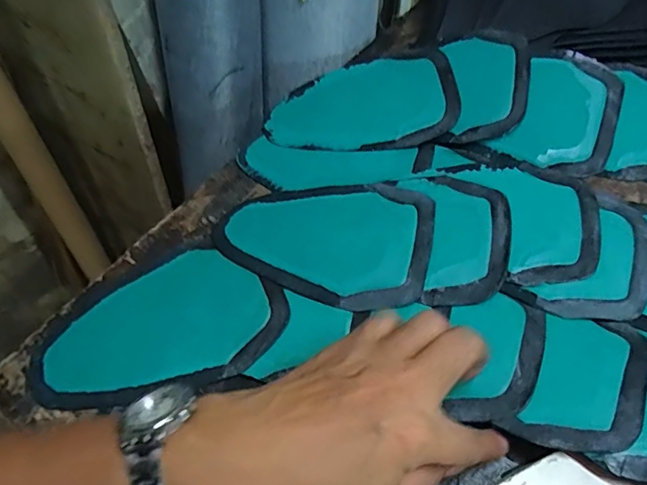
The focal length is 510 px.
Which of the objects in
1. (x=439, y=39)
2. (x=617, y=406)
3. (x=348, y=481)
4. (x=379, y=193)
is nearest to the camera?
(x=348, y=481)

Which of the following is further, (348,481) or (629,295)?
(629,295)

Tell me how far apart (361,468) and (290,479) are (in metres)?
0.031

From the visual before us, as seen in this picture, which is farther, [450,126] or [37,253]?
[37,253]

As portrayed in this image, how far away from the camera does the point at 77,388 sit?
336 mm

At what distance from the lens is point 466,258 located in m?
0.347

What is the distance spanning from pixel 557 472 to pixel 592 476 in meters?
0.018

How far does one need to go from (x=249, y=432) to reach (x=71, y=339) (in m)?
0.192

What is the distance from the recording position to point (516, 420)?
0.916 feet

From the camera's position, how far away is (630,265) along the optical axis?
337 millimetres

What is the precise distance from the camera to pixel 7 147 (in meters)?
0.790

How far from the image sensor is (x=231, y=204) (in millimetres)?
418

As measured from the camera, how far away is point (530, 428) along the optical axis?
0.275 metres

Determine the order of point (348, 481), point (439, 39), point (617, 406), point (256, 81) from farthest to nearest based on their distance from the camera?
point (256, 81)
point (439, 39)
point (617, 406)
point (348, 481)

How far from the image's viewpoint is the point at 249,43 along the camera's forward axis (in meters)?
0.514

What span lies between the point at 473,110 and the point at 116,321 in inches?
12.64

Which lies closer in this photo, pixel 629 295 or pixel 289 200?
pixel 629 295

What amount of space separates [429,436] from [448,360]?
35mm

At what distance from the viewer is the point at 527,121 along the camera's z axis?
41.0 centimetres

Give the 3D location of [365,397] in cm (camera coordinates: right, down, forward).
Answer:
(1.9, 7.1, 23.4)

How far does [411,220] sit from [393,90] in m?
0.140

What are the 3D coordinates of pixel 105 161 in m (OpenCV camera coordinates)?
(-0.304, -0.114, 0.721)

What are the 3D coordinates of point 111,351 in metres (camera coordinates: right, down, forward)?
(-0.142, 0.073, 0.346)
